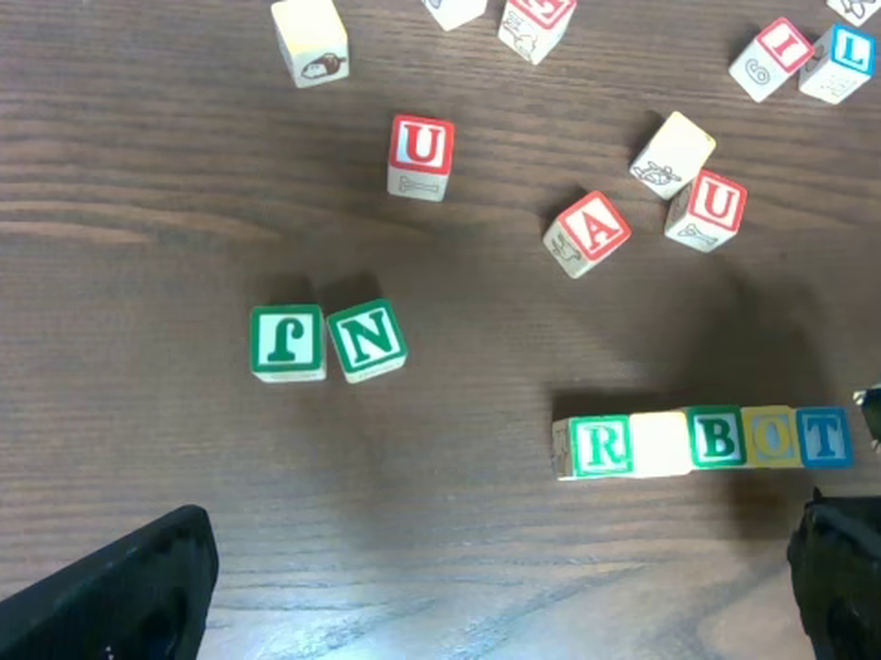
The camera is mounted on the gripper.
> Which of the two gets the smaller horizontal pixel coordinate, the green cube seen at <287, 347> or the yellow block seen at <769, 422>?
the green cube
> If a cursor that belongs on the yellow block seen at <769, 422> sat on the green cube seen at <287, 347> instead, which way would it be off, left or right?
left
